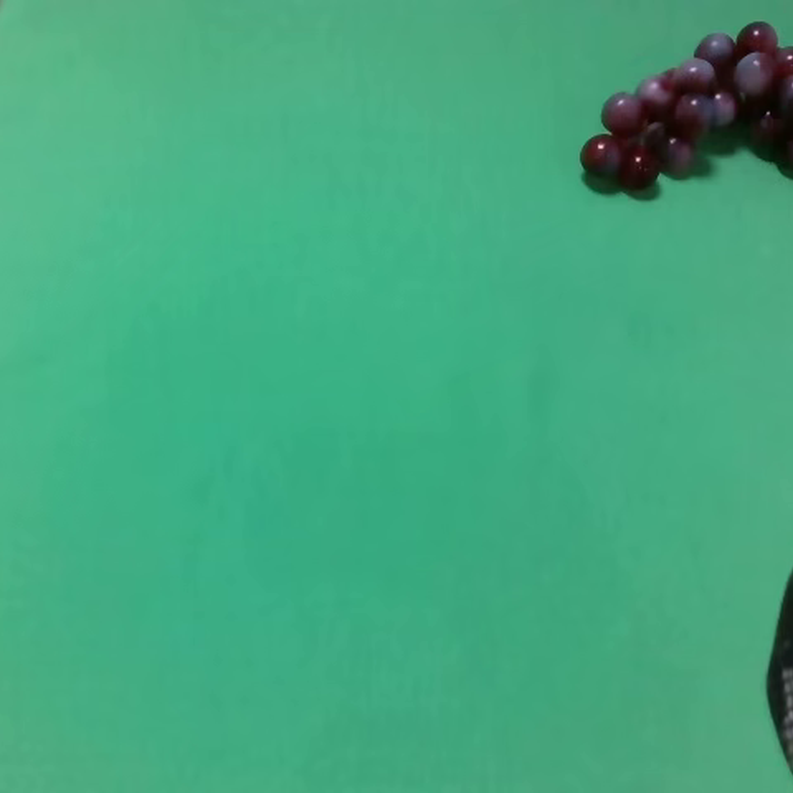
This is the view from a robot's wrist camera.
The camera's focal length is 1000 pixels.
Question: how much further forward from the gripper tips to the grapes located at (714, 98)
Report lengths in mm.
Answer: About 367 mm.

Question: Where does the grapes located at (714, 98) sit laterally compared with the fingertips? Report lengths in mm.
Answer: Right: 176 mm.

